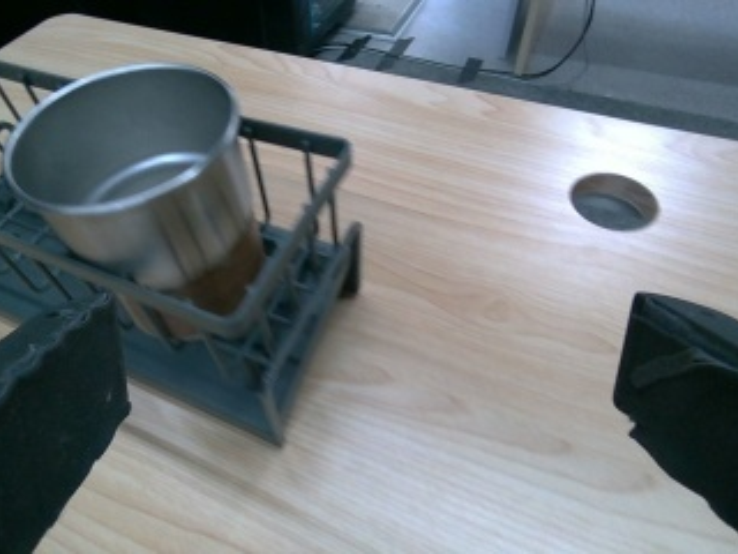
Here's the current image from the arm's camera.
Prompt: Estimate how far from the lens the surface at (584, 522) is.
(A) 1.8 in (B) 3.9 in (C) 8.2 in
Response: (C) 8.2 in

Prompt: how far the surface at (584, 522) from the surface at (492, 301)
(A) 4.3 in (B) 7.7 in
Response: (A) 4.3 in

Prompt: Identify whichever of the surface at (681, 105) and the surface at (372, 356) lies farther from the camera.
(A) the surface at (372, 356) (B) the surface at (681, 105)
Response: (B) the surface at (681, 105)

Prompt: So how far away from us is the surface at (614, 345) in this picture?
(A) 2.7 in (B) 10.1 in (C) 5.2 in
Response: (B) 10.1 in

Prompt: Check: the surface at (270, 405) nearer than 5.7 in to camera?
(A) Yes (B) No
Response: (B) No

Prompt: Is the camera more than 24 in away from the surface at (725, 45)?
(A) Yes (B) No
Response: (A) Yes

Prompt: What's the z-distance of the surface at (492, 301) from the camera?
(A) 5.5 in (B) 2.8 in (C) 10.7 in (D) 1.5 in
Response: (C) 10.7 in

